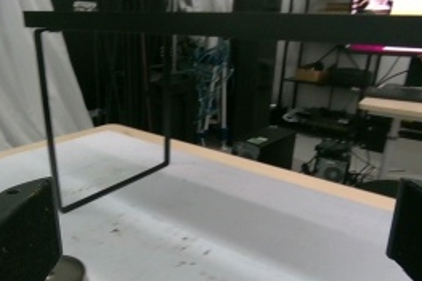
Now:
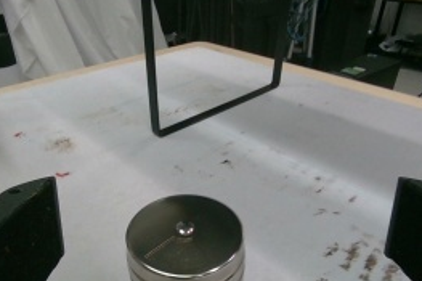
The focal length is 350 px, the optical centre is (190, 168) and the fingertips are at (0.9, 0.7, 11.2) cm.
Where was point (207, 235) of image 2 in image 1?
[62, 273]
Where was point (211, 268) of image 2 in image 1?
out of view
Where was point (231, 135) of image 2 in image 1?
[124, 208]
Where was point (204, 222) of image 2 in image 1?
[63, 269]
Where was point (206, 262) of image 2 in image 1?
out of view
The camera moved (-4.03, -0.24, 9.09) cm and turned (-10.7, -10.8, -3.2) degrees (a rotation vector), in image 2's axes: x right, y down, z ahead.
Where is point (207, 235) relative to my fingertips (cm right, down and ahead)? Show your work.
In image 1: (62, 273)
Lens distortion: small
Corrected for the turn = (62, 273) rotated by (10.7, 10.8, 3.2) degrees = (133, 196)
Parallax in x = 133 - 207 = -74 px
Pixels from centre = 133 - 190 = -57 px
Depth = (focal length * move right - pixels from centre * move ahead) / parallax = (350 * (-4.03) - (-57) * 9.09) / (-74) = (-1410.5 - (-518.13)) / (-74) = -892.37 / (-74) = 12.1 cm
Right of the camera = (x - centre x) * depth / focal length = (207 - 190) * 12.1 / 350 = 0.6 cm
Down from the camera = (y - centre y) * depth / focal length = (235 - 168) * 12.1 / 350 = 2.3 cm
From the fingertips = (right, down, depth) - fingertips = (0.6, 2.3, 12.1) - (0.9, 0.7, 11.2) = (-0.3, 1.6, 0.9) cm
Would closing now pinch that exact spot? no
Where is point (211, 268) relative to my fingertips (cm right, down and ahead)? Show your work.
In image 1: out of view, so can't triangulate
Depth ≈ 10.7 cm
Right of the camera = (x - centre x) * depth / focal length = (211 - 190) * 10.7 / 350 = 0.6 cm
Down from the camera = (y - centre y) * depth / focal length = (268 - 168) * 10.7 / 350 = 3.1 cm
From the fingertips = (right, down, depth) - fingertips = (0.6, 3.1, 10.7) - (0.9, 0.7, 11.2) = (-0.3, 2.4, -0.5) cm
Would closing now pinch that exact spot? no
